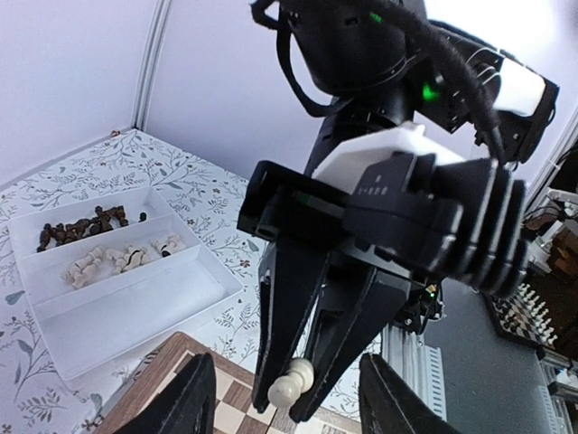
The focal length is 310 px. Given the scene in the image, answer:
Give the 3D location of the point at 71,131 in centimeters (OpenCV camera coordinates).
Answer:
(-48.2, -18.2, 56.1)

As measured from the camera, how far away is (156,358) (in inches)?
11.43

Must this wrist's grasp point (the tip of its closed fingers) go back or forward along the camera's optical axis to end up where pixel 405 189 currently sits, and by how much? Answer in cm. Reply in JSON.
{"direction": "back", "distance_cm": 3.8}

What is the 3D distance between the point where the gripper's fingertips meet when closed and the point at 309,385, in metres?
0.03

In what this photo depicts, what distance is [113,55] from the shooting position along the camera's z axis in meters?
0.57

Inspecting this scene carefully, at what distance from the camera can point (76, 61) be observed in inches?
18.72

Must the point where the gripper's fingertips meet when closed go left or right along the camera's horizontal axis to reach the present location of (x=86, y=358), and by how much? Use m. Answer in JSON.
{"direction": "left", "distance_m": 0.226}

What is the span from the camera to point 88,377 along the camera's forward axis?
0.25 meters

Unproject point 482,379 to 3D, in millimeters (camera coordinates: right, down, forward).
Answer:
(373, 316, 445)

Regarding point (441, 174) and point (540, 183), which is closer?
point (441, 174)

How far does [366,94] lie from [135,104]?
79.2cm

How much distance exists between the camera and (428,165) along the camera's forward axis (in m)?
0.06

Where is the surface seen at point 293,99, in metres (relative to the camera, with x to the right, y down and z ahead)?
(0.017, -0.257, 0.665)

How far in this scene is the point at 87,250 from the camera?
377mm

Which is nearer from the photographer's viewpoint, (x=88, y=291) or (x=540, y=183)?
(x=88, y=291)

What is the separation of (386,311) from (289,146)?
63.1 centimetres

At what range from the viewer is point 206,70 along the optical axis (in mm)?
681

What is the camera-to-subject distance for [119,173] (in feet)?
1.85

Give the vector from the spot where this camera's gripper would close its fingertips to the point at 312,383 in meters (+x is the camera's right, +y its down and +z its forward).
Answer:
(0.011, 0.023, 0.028)

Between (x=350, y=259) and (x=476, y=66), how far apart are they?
157 millimetres

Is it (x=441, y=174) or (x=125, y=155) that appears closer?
(x=441, y=174)

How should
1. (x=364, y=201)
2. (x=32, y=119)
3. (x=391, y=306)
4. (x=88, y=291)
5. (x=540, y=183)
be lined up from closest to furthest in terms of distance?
(x=364, y=201) < (x=391, y=306) < (x=88, y=291) < (x=32, y=119) < (x=540, y=183)

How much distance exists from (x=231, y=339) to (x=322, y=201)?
0.31 meters

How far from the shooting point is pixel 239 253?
515 mm

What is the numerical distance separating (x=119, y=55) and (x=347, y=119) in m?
0.69

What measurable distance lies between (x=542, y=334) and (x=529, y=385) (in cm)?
23.2

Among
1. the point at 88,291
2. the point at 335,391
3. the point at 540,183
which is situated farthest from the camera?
the point at 540,183
